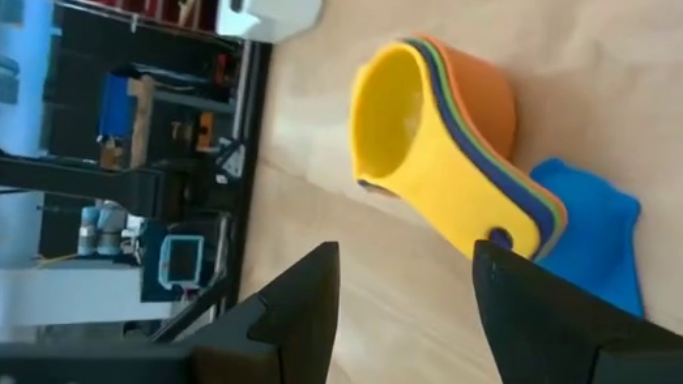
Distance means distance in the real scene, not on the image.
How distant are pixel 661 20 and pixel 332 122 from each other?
29.6 centimetres

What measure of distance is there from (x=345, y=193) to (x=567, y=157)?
0.219m

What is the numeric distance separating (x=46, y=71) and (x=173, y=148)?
58.74 inches

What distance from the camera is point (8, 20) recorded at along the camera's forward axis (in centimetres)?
386.4

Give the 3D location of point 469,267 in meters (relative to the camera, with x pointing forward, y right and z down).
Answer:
(0.236, 0.073, 0.042)

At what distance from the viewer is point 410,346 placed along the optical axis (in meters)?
0.277

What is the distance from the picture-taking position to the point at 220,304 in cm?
67.3

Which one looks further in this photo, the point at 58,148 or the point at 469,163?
the point at 58,148

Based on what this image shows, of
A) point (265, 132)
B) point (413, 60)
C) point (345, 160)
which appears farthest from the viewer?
point (265, 132)

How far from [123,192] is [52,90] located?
433.6cm

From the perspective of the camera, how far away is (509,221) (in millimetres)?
152

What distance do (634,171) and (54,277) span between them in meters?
5.585

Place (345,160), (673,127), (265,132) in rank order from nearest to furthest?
(673,127) → (345,160) → (265,132)

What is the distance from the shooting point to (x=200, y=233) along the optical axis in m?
2.614

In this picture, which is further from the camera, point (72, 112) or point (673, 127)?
point (72, 112)

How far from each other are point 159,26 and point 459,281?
4.592 m

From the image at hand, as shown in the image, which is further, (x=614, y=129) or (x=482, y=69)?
(x=482, y=69)

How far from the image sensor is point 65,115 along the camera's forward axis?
13.578 feet

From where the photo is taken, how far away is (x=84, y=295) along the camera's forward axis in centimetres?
476.8

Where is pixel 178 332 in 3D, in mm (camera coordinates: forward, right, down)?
(648, -244, 210)

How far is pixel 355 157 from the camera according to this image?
221 millimetres

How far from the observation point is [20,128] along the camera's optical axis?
4102mm

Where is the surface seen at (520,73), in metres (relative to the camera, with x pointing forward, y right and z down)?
(0.215, 0.094, -0.062)
